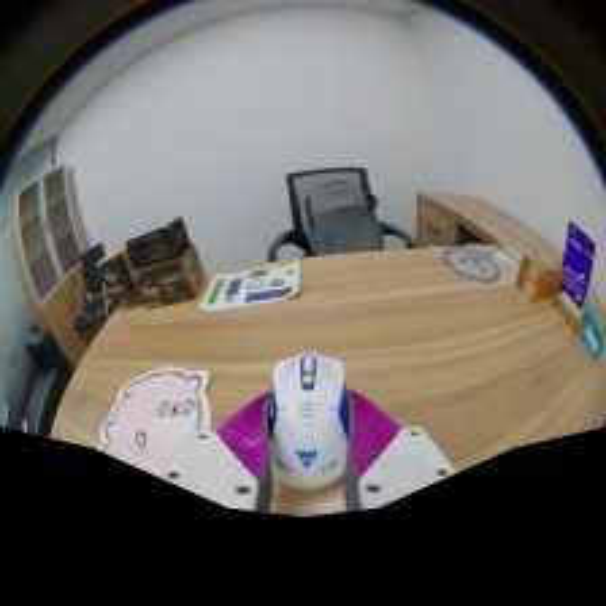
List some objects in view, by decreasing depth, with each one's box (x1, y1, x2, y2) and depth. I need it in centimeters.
1. black office chair: [268, 168, 414, 262]; 101.2 cm
2. white sticker sheet: [200, 262, 300, 311]; 47.5 cm
3. brown cardboard box: [130, 243, 206, 308]; 43.9 cm
4. white sticker sheet: [430, 243, 519, 284]; 43.9 cm
5. brown cardboard box: [97, 246, 138, 308]; 42.0 cm
6. pink pig mouse pad: [100, 368, 211, 476]; 23.5 cm

